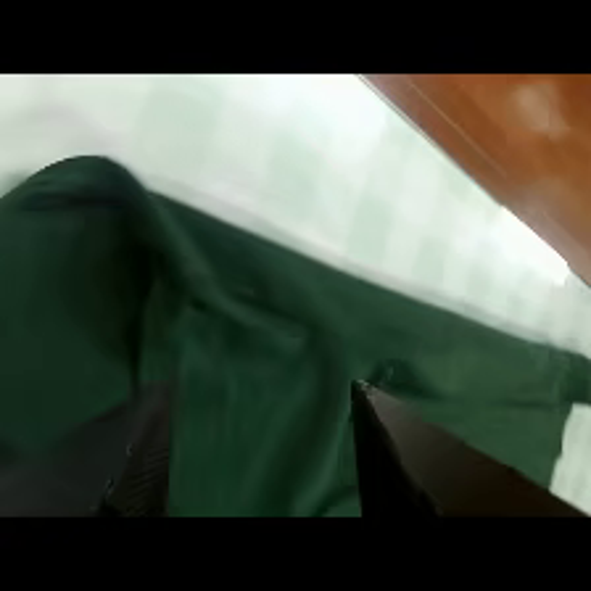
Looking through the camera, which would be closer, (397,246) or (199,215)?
(199,215)

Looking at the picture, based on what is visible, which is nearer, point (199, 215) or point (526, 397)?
point (199, 215)

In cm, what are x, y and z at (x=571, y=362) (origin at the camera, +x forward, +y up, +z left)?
(61.4, -5.5, -28.7)

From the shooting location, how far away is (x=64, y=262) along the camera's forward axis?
241 mm

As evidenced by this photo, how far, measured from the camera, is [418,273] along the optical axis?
42.7 centimetres

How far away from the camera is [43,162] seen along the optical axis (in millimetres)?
243

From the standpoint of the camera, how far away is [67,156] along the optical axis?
0.814ft

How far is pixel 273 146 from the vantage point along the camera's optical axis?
322 mm

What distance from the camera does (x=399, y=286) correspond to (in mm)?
413

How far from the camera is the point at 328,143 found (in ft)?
1.150

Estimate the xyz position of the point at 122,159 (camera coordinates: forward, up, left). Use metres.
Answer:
(0.265, 0.061, 0.064)

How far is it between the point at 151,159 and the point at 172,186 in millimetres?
15

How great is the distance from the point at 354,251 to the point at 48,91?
0.197 metres

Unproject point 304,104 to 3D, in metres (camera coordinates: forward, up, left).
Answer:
(0.334, 0.106, -0.015)

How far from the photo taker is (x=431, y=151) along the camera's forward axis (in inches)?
16.45

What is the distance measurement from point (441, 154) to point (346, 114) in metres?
0.100

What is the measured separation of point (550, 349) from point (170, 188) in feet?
1.408

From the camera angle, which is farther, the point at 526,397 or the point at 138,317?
the point at 526,397

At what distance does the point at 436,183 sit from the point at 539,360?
227mm

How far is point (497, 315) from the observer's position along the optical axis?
0.510 metres

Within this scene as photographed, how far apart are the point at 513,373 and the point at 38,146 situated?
42.2cm
